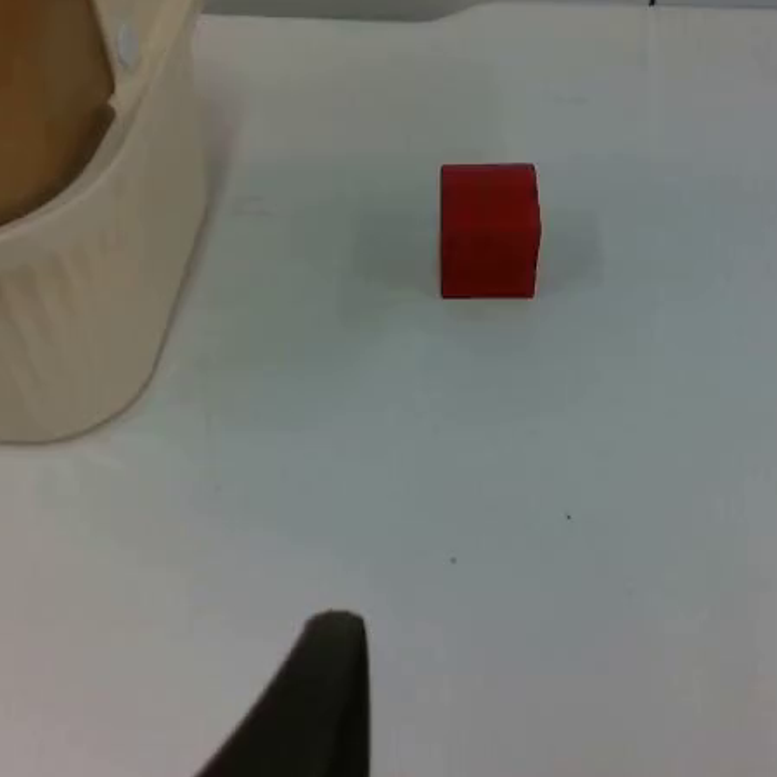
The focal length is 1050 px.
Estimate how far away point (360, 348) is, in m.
0.54
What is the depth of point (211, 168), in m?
0.64
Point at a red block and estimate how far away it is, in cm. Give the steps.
Location: (488, 231)
Endpoints: (490, 165), (490, 298)
Span in pixels = 298 − 165 = 133 px
Physical span ≈ 6.9 cm
Distance from the camera = focal length × physical span ÷ span in pixels = 1050 × 6.9 ÷ 133 = 54.5 cm
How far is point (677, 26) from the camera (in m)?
0.72
